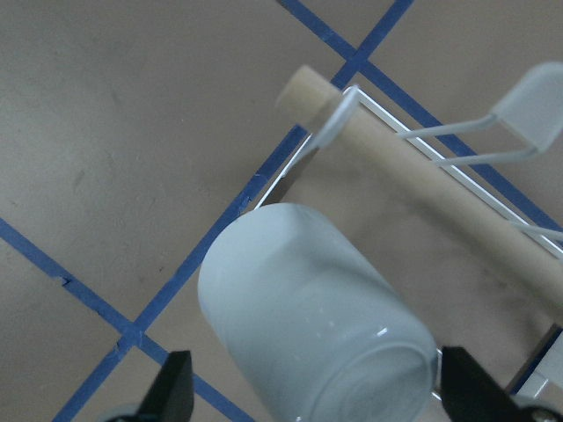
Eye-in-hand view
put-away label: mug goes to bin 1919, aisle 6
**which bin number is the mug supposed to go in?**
the mug should go in bin 1919.

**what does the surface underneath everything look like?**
it's a tan or brownish surface divided up by blue lines, like tiles.

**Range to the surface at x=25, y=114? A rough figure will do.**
About 266 mm

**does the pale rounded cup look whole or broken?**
it looks whole, with no breaks showing.

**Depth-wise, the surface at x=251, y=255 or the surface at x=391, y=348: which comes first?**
The surface at x=391, y=348

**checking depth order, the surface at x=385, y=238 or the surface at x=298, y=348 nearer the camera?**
The surface at x=298, y=348

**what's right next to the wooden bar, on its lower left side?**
a pale rounded cup

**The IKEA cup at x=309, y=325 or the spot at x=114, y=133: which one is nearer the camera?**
The IKEA cup

